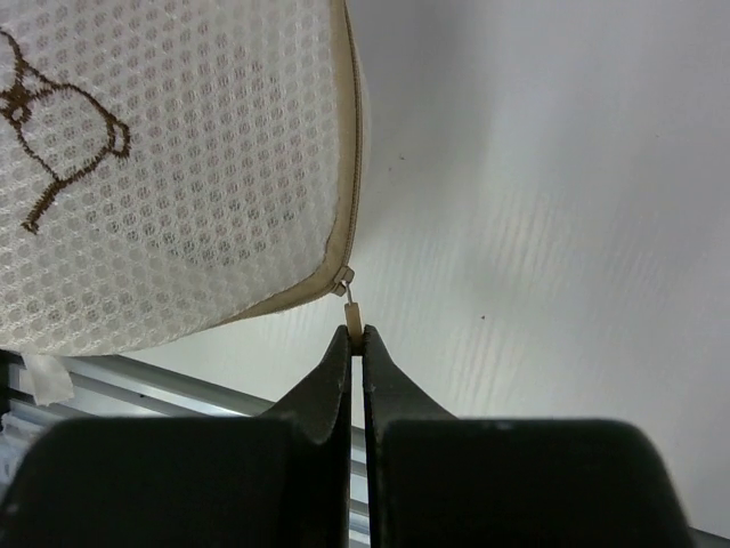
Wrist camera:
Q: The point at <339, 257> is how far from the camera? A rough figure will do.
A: approx. 5 in
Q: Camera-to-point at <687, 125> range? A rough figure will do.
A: approx. 8 in
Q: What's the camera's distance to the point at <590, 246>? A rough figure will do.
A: approx. 9 in
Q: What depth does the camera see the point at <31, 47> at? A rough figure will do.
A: approx. 4 in
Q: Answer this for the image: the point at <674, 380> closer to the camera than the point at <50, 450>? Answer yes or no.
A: no
